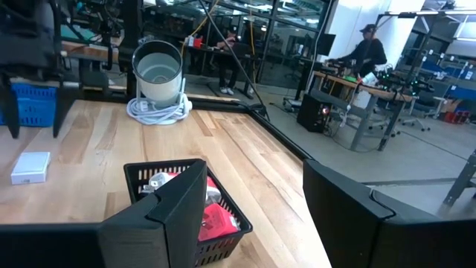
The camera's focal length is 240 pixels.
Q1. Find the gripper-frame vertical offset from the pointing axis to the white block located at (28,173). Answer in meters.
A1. 0.107 m down

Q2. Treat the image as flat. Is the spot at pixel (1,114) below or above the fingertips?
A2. Above

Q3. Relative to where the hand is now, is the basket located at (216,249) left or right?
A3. Left

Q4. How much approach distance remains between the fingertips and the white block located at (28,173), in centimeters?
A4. 18.6 cm

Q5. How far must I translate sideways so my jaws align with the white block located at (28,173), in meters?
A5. 0.291 m left

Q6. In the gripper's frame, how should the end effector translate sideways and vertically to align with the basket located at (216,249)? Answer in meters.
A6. 0.033 m left, 0.147 m down

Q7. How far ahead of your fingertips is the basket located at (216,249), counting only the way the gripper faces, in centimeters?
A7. 9.9 cm

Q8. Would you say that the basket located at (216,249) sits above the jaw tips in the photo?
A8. No

